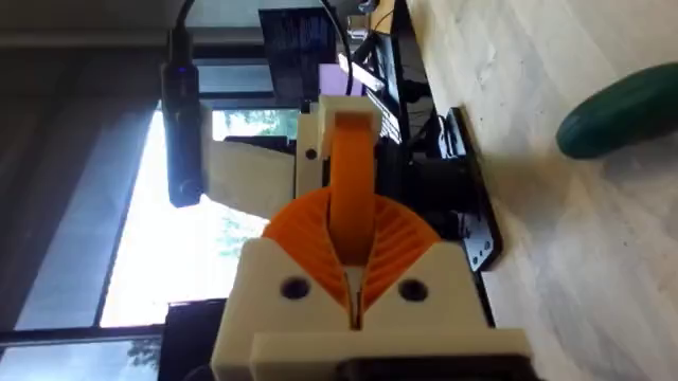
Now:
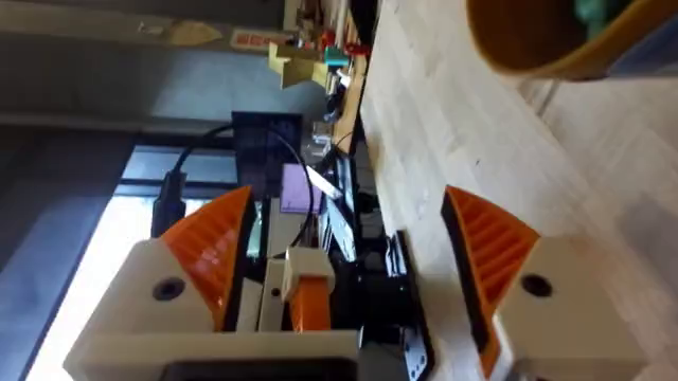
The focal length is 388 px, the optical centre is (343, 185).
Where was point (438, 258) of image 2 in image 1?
[507, 131]
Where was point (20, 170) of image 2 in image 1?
[67, 94]
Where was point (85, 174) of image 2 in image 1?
[126, 93]
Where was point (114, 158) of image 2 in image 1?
[150, 74]
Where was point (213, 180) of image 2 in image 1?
[249, 90]
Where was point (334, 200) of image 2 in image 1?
[375, 92]
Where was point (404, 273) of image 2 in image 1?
[462, 154]
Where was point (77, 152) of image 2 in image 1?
[115, 72]
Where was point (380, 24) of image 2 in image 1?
out of view
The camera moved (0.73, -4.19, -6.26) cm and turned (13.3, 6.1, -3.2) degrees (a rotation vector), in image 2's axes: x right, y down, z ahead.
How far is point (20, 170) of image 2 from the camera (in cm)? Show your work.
Match in image 1: (67, 94)
Lens distortion: small
Corrected for the turn = (67, 94) rotated by (-13.3, -6.1, 3.2) degrees = (14, 165)
Shift in x = 14 - 20 = -6 px, too small to triangulate
Depth: about 269.3 cm
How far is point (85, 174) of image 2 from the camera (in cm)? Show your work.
Match in image 1: (126, 93)
Lens distortion: small
Corrected for the turn = (126, 93) rotated by (-13.3, -6.1, 3.2) degrees = (80, 168)
Shift in y = 168 - 174 = -6 px, too small to triangulate
Depth: about 279.2 cm
